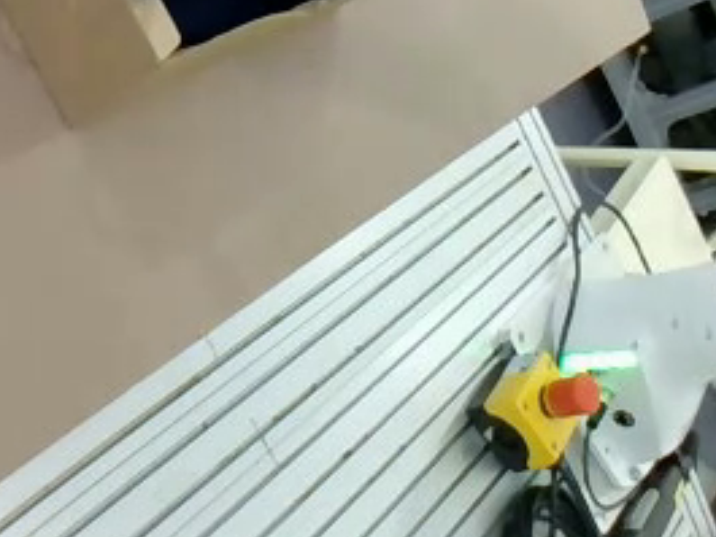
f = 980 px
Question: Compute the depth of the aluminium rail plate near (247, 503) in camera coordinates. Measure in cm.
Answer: I'd estimate 67.8 centimetres.

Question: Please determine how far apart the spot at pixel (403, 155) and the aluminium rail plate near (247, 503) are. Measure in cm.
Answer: Close to 26.7 centimetres.

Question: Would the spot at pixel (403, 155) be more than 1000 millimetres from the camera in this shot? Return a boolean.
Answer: false

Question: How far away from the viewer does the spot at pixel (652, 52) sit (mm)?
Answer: Maybe 2661 millimetres.

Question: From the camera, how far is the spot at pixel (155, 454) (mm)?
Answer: I'd estimate 638 millimetres.

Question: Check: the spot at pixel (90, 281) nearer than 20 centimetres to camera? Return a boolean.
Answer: false

